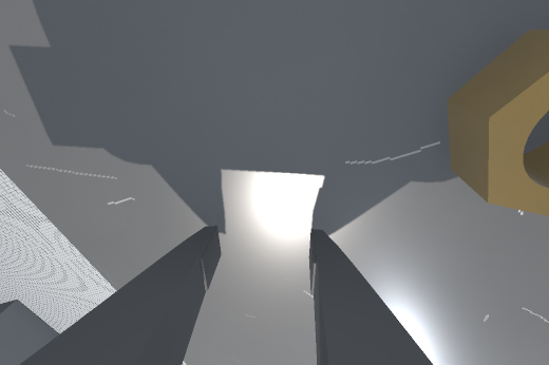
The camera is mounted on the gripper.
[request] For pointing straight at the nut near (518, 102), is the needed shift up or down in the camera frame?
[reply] up
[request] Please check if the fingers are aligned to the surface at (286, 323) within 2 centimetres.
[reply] nope
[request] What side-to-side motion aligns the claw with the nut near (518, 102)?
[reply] right: 5.7 centimetres
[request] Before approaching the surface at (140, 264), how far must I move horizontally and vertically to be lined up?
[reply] left: 5.5 centimetres, down: 2.1 centimetres
